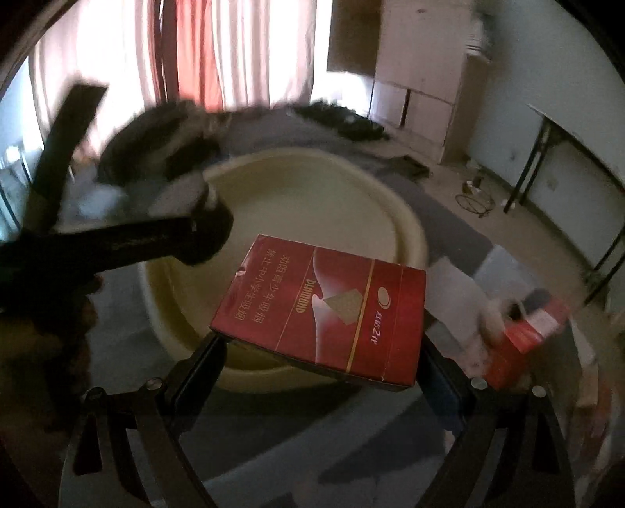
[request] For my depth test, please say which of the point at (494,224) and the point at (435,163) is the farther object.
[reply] the point at (435,163)
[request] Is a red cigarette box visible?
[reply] yep
